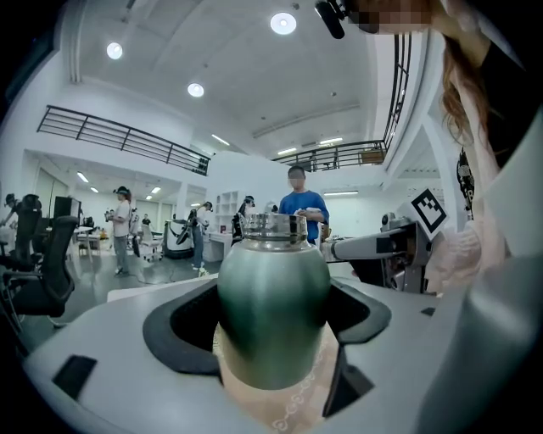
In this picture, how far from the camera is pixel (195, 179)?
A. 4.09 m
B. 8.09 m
A

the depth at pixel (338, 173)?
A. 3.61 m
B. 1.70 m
A

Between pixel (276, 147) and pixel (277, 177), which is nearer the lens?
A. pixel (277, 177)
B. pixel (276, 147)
A

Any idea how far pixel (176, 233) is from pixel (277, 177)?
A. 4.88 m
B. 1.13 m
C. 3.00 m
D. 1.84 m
C

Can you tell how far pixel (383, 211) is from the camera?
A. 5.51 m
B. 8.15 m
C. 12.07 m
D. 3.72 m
D

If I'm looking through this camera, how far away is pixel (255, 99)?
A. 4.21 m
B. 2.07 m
A

